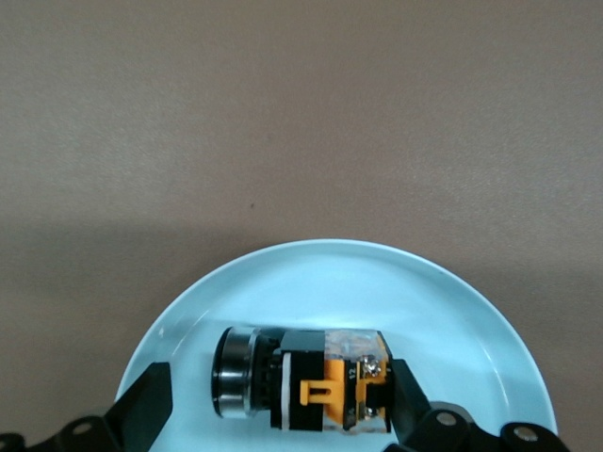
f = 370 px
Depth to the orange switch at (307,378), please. About 5.2 inches.
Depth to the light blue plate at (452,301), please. About 6.0 inches.
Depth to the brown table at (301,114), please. About 6.4 inches.
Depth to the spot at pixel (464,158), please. About 6.3 inches.
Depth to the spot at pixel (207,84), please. About 6.4 inches.
